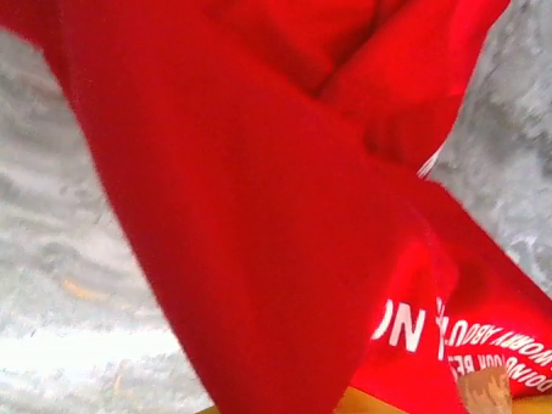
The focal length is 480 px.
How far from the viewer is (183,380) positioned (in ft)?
0.82

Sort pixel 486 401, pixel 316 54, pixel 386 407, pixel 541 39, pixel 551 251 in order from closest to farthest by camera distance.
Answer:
pixel 386 407 < pixel 486 401 < pixel 316 54 < pixel 541 39 < pixel 551 251

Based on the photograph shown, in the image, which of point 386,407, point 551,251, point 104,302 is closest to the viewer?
point 386,407

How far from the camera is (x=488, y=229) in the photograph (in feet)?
1.28

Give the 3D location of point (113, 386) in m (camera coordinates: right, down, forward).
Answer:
(-0.079, 0.087, 0.229)

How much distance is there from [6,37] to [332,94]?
14.1cm

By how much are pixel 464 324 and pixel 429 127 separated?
0.515ft

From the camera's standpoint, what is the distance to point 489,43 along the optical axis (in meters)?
0.33

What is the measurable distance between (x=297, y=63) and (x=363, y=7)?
0.05 m

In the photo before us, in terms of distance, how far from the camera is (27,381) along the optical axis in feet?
0.67

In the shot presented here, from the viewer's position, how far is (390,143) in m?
0.27

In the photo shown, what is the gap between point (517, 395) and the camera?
0.20 metres

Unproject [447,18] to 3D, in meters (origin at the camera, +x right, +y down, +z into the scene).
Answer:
(0.096, -0.105, 0.269)

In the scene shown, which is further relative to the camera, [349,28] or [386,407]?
[349,28]

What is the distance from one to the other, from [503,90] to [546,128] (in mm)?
82

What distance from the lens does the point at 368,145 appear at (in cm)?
26.3

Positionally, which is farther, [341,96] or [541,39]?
[541,39]

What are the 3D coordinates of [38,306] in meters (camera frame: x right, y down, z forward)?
(-0.100, 0.042, 0.201)

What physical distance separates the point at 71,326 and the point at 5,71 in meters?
0.11

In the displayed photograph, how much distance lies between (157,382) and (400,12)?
23.1 cm

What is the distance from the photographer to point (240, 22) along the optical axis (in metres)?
0.21

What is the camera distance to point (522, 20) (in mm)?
347

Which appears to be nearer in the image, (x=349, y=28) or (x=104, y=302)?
(x=104, y=302)
